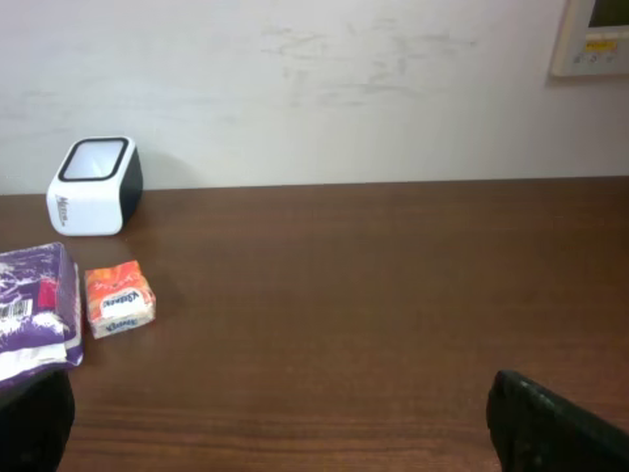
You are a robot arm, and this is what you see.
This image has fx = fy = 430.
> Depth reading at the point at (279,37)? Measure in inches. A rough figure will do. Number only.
21
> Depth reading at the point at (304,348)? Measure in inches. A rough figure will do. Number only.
13
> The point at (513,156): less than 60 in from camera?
Yes.
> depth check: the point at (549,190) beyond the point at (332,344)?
Yes.
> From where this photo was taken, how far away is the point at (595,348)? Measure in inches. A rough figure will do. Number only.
14
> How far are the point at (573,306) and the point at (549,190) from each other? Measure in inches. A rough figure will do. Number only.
10
